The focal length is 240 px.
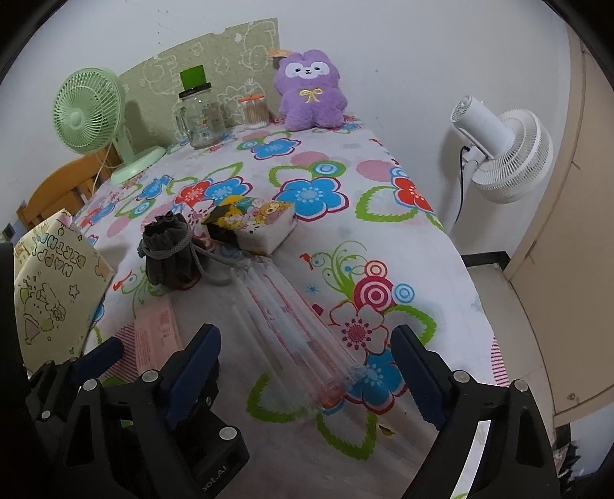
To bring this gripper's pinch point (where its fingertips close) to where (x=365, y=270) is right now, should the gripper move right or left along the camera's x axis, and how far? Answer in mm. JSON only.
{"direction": "right", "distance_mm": 44}

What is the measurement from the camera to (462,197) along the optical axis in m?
0.512

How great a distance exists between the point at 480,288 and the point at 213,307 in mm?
1212

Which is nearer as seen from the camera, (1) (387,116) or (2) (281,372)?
(2) (281,372)

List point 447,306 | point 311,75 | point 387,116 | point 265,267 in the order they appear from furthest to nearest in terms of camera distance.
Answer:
point 387,116 > point 311,75 > point 265,267 > point 447,306

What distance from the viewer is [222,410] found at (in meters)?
0.113

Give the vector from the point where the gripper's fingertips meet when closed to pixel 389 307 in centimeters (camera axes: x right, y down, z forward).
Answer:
(5.5, -0.7, 2.0)

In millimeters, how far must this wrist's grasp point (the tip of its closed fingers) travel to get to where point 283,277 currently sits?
50

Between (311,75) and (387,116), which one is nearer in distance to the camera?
(311,75)

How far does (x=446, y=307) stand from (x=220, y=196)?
26.6 centimetres

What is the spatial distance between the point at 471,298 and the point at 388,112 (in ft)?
1.858

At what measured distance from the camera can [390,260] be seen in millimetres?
175

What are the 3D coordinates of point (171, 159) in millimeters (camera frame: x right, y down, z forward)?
(-295, -228, 427)

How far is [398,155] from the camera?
0.598 metres

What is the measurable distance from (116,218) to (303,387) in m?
0.386

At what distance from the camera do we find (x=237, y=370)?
13.1 centimetres

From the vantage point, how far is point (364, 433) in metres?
0.099

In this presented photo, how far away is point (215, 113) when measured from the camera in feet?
1.306

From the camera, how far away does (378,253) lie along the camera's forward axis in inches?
7.16

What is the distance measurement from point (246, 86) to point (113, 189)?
0.408m

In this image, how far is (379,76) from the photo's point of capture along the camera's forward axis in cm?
43.2

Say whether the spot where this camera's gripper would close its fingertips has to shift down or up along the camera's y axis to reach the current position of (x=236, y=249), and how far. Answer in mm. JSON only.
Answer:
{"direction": "up", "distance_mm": 48}

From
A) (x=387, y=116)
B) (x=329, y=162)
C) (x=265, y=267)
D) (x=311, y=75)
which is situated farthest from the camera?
(x=387, y=116)

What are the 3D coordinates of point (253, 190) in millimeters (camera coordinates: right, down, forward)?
(-61, -86, 267)

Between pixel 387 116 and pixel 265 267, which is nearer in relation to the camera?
pixel 265 267

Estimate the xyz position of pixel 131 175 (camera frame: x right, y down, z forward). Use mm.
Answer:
(-412, -207, 419)

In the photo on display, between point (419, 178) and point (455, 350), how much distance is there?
67.5 cm
